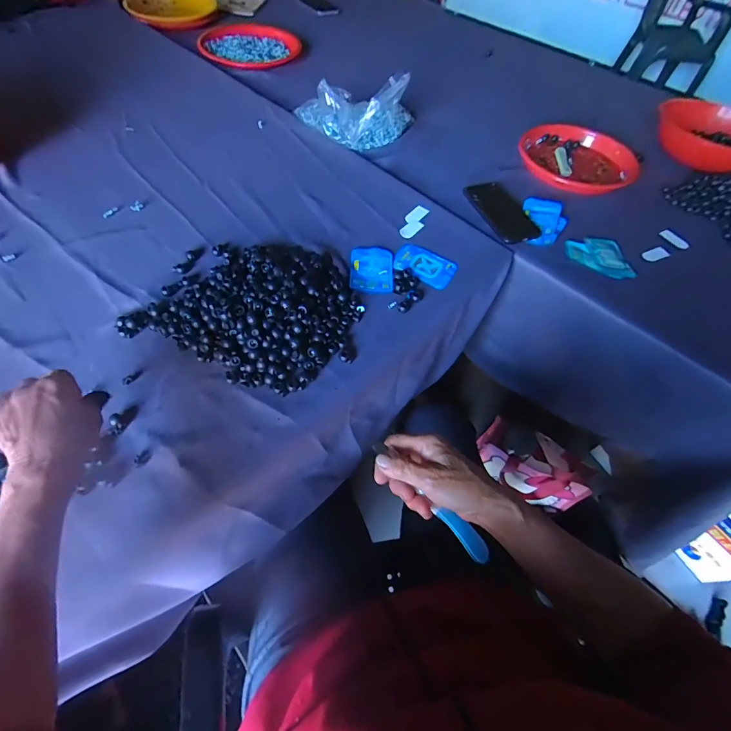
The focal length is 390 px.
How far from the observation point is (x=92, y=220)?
61.5 cm

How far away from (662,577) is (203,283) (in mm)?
1139

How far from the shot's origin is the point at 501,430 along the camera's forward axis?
867mm

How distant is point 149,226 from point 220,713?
2.085 ft

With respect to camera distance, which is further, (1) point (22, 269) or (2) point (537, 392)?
(2) point (537, 392)

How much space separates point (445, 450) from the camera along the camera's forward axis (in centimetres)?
35.6

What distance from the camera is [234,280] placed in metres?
0.525

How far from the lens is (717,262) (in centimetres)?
76.3

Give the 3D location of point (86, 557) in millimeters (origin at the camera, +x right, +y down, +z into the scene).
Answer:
(-263, 181, 363)

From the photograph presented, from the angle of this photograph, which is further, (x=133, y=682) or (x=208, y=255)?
(x=133, y=682)

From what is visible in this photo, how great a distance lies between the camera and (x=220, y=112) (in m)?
0.823

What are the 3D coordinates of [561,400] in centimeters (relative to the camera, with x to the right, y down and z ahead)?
(39.1, 7.0, 77.0)

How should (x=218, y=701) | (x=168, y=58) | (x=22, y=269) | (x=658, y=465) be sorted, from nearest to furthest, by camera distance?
1. (x=218, y=701)
2. (x=22, y=269)
3. (x=658, y=465)
4. (x=168, y=58)

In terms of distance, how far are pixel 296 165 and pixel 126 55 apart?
604 mm

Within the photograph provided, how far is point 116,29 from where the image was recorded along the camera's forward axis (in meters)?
0.984

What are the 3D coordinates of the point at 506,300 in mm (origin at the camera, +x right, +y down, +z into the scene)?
(259, -119, 710)

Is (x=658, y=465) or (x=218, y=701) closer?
(x=218, y=701)

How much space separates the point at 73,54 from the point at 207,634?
1243 millimetres

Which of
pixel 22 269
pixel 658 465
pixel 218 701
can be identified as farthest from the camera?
pixel 658 465

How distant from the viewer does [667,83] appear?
78.69 inches

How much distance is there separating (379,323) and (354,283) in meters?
0.080

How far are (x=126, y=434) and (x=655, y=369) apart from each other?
71.4cm

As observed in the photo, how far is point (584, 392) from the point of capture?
2.326 feet
